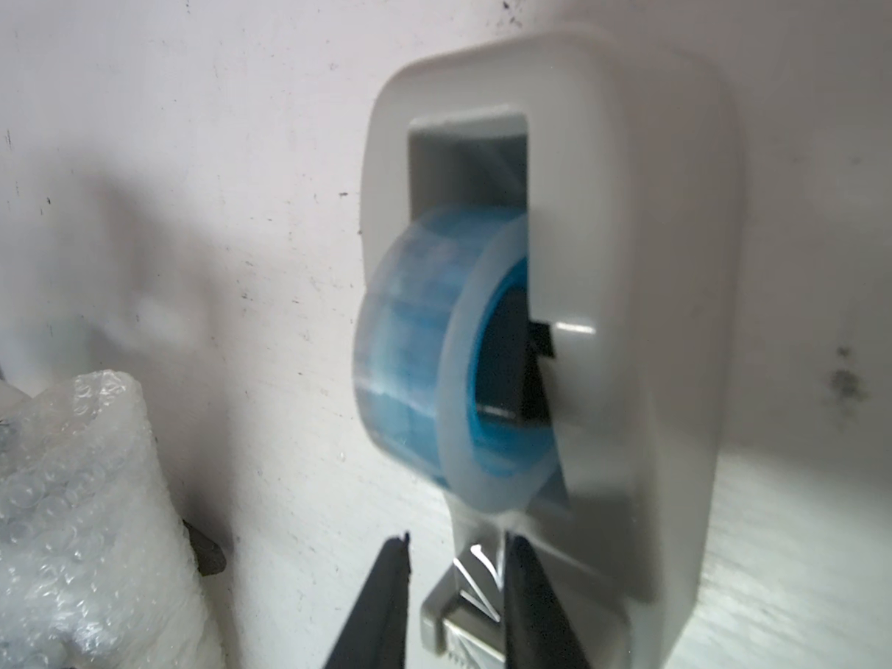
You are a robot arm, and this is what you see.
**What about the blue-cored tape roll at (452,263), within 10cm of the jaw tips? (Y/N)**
Y

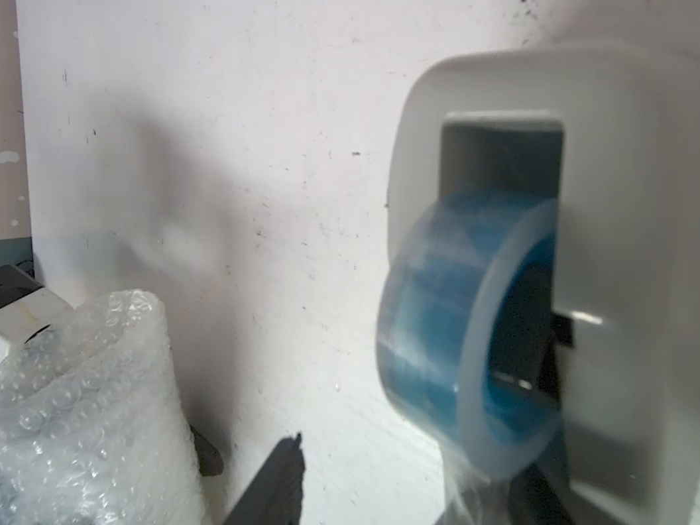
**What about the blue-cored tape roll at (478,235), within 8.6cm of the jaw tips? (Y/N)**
Y

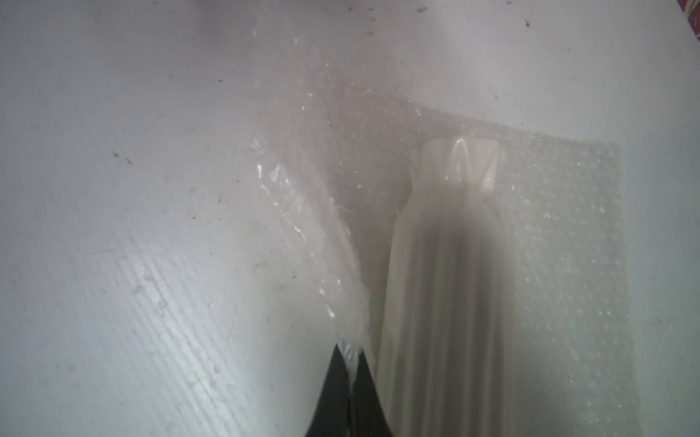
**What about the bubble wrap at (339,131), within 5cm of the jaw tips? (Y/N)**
N

